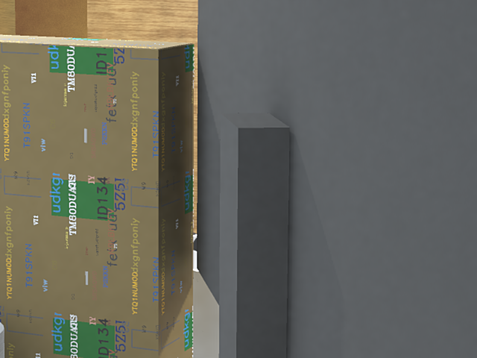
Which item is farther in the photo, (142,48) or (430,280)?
(142,48)

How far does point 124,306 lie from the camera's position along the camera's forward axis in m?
1.01

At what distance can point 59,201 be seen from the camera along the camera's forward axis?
1.02 meters

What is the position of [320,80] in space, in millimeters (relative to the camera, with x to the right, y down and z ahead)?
(36, -43, 636)

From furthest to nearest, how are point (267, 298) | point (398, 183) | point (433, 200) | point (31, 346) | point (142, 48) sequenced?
point (31, 346)
point (142, 48)
point (267, 298)
point (398, 183)
point (433, 200)

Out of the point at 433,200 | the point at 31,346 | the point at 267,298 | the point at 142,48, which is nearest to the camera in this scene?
the point at 433,200

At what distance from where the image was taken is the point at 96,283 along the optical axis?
1018 mm

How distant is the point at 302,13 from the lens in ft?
2.21

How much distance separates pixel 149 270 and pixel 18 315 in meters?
0.11

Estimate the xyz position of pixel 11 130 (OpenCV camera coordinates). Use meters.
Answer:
(-0.160, -0.034, 1.026)

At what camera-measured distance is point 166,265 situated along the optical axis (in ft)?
3.31

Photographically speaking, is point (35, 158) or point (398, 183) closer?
point (398, 183)

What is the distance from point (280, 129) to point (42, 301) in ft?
1.28

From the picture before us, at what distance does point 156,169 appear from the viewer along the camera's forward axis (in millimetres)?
986

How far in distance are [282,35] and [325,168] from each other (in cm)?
11.0

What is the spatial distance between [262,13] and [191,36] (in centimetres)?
379.1

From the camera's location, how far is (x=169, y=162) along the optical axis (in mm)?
1002

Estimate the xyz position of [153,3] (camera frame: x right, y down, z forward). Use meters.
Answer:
(-0.265, -0.550, 4.564)

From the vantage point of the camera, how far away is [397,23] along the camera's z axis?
51.4 cm

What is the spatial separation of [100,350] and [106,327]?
0.02 m

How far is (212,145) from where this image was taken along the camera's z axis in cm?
95.6

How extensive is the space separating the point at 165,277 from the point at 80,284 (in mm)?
62
